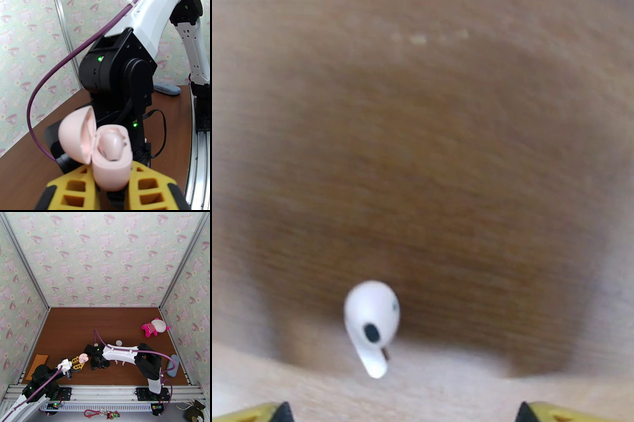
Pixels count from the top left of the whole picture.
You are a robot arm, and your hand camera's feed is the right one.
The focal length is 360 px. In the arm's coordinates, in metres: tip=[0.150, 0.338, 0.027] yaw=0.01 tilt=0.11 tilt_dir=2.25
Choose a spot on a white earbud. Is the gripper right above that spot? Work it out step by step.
White earbud: pixel (370, 316)
Spot straight below the gripper: (422, 382)
Offset right in the image ≈ -0.013 m
Offset up in the image ≈ 0.032 m
Image right, in the arm's axes = (cos(yaw), sin(yaw)) = (cos(0.01), sin(0.01)) = (1.000, 0.010)
Image up, in the arm's axes = (-sin(yaw), cos(yaw)) = (-0.010, 1.000)
Move = offset right × image right + offset up × image up = -0.013 × (1.000, 0.010) + 0.032 × (-0.010, 1.000) = (-0.013, 0.032) m
Target = tip + move = (0.150, 0.338) + (-0.013, 0.032) = (0.137, 0.370) m
Length of the move = √((-0.013)² + 0.032²) = 0.035 m
Lined up (within 0.02 m)? 0.035 ≥ 0.02, so no
